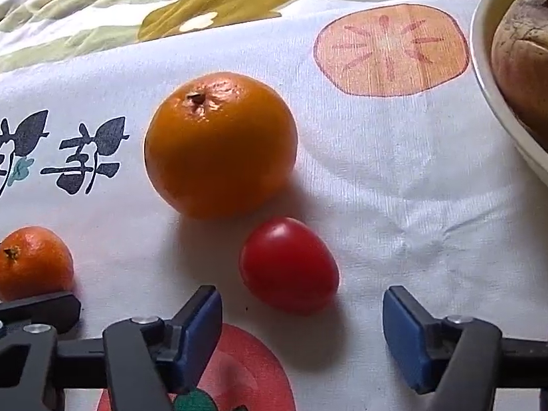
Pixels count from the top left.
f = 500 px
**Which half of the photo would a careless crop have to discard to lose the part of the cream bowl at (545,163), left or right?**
right

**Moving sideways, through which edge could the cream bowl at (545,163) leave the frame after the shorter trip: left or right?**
right

